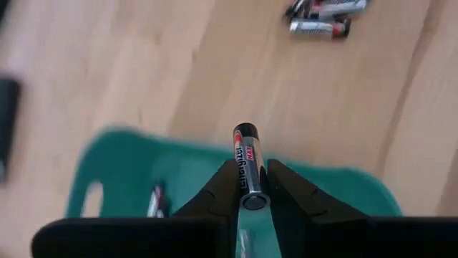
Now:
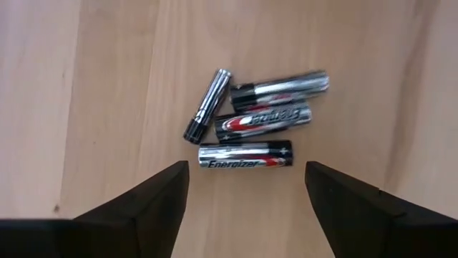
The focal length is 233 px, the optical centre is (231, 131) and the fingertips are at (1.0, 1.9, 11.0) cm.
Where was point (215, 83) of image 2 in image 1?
out of view
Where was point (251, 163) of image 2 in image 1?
[321, 30]
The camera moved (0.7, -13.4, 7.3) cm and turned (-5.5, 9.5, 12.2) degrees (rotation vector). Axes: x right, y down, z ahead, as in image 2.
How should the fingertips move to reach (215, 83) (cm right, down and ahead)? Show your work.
Match in image 1: out of view, so can't triangulate
Depth by eye ≈ 12.5 cm
Right of the camera = (x − centre x) × depth / focal length = (215 − 231) × 12.5 / 233 = -0.9 cm
Down from the camera = (y − centre y) × depth / focal length = (83 − 131) × 12.5 / 233 = -2.6 cm
Offset = (right, down, depth) − fingertips = (-0.9, -2.6, 12.5) − (1.0, 1.9, 11.0) = (-1.9, -4.5, 1.5) cm
Is that point where the fingertips would close? no
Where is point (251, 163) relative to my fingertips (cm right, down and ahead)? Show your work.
Match in image 1: (321, 30)
Lens distortion: small
Without the rotation = (321, 30) rotated by (5.5, -9.5, -12.2) degrees = (257, -6)
Disparity in y = -6 − 163 = -169 px
Pixels from centre = -6 − 131 = -137 px
Depth = (focal length × move down − pixels from centre × move ahead) / disparity = (233 × (-13.4) − (-137) × 7.3) / (-169) = (-3122.2 − (-1000.1)) / (-169) = -2122.1 / (-169) = 12.6 cm
Right of the camera = (x − centre x) × depth / focal length = (251 − 231) × 12.6 / 233 = 1.1 cm
Down from the camera = (y − centre y) × depth / focal length = (163 − 131) × 12.6 / 233 = 1.7 cm
Offset = (right, down, depth) − fingertips = (1.1, 1.7, 12.6) − (1.0, 1.9, 11.0) = (0.1, -0.2, 1.6) cm
Is that point where the fingertips would close? no
